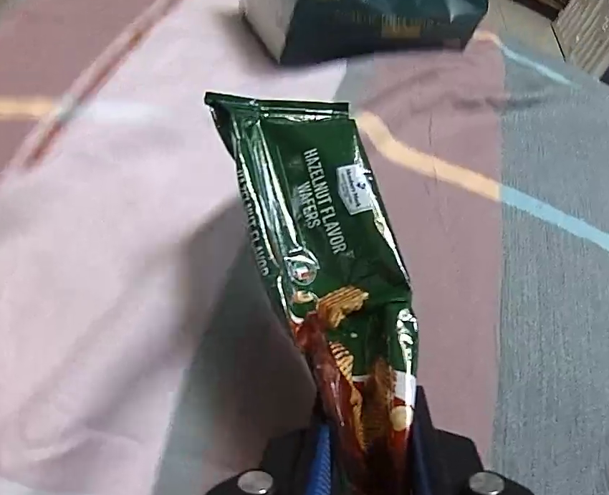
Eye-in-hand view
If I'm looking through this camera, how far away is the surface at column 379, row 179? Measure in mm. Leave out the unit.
219
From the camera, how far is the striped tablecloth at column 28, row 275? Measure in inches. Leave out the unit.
6.3
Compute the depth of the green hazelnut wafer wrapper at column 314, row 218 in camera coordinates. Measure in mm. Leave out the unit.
125
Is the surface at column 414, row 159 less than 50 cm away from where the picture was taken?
yep
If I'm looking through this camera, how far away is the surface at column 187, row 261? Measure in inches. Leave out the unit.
6.9
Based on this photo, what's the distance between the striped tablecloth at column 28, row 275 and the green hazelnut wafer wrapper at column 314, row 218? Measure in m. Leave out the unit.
0.127
